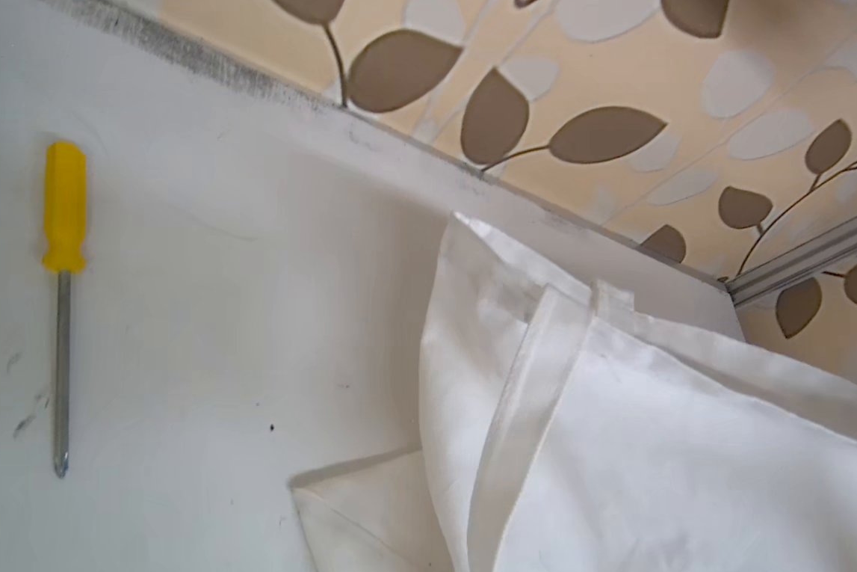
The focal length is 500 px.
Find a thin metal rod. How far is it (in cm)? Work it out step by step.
Pixel: (65, 276)
Opposite edges: (59, 478), (64, 271)
Apparent size = sqrt((64 - 59)**2 + (478 - 271)**2) = 207 px
True size ~ 9.5 cm
Depth = focal length * true size / apparent size = 500 * 9.5 / 207 = 22.9 cm
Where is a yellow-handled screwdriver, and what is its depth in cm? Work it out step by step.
Pixel: (65, 185)
Opposite edges: (58, 476), (67, 142)
Apparent size = sqrt((67 - 58)**2 + (476 - 142)**2) = 334 px
True size ~ 16.1 cm
Depth = focal length * true size / apparent size = 500 * 16.1 / 334 = 24.1 cm
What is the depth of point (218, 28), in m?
0.377
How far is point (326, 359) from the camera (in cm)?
32.4
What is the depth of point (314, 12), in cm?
37.8
